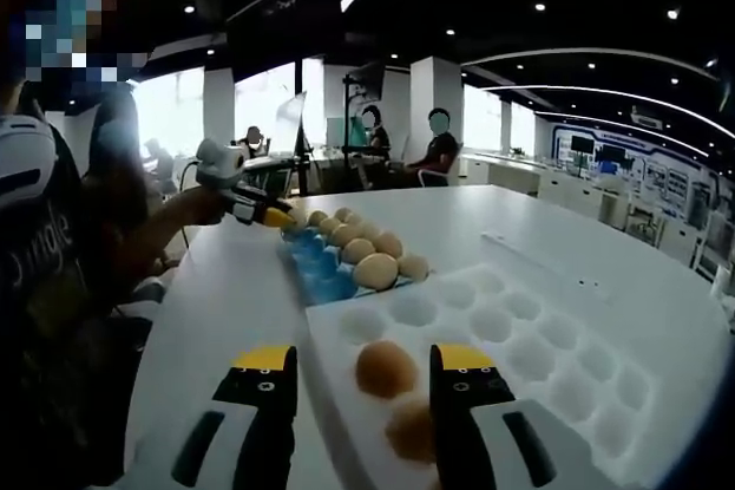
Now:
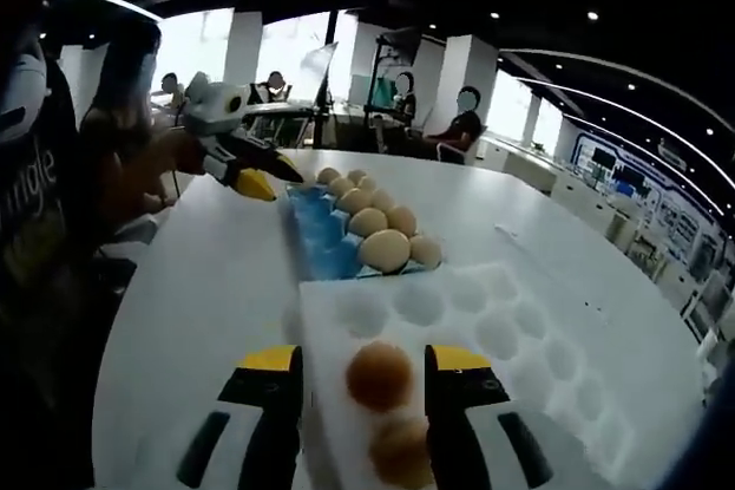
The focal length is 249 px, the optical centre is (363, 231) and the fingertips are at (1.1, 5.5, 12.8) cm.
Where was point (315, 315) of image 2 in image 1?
[321, 332]
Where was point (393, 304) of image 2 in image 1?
[389, 313]
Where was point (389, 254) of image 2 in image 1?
[379, 274]
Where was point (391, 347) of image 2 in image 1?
[390, 345]
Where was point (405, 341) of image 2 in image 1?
[403, 340]
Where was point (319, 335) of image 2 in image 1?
[326, 348]
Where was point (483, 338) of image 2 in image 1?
[476, 327]
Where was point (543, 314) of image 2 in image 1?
[536, 299]
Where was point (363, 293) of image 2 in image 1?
[362, 308]
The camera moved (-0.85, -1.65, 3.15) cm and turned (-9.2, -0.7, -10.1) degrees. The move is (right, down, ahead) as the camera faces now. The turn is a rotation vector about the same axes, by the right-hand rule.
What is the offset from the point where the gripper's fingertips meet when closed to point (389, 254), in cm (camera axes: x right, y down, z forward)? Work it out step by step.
Match in image 1: (379, 274)
Lens distortion: small
With the camera's turn undone = (379, 274) rotated by (9.2, 0.7, 10.1) degrees = (378, 236)
Parallax in y = 236 - 254 = -18 px
Pixels from centre = 236 - 231 = 5 px
Depth = (focal length * move down - pixels from centre * move ahead) / parallax = (249 * (-1.65) - 5 * 3.15) / (-18) = (-410.85 - 15.75) / (-18) = -426.6 / (-18) = 23.7 cm
Right of the camera = (x - centre x) * depth / focal length = (389 - 363) * 23.7 / 249 = 2.5 cm
Down from the camera = (y - centre y) * depth / focal length = (254 - 231) * 23.7 / 249 = 2.2 cm
Offset = (right, down, depth) - fingertips = (2.5, 2.2, 23.7) - (1.1, 5.5, 12.8) = (1.4, -3.3, 10.9) cm
Between the fingers? no
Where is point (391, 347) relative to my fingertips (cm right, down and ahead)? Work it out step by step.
Match in image 1: (390, 345)
Lens distortion: small
With the camera's turn undone = (390, 345) rotated by (9.2, 0.7, 10.1) degrees = (376, 303)
Parallax in y = 303 - 347 = -44 px
Pixels from centre = 303 - 231 = 72 px
Depth = (focal length * move down - pixels from centre * move ahead) / parallax = (249 * (-1.65) - 72 * 3.15) / (-44) = (-410.85 - 226.8) / (-44) = -637.65 / (-44) = 14.5 cm
Right of the camera ≈ 1.8 cm
Down from the camera ≈ 7.3 cm
Offset = (right, down, depth) - fingertips = (1.8, 7.3, 14.5) - (1.1, 5.5, 12.8) = (0.7, 1.8, 1.7) cm
Between the fingers? no
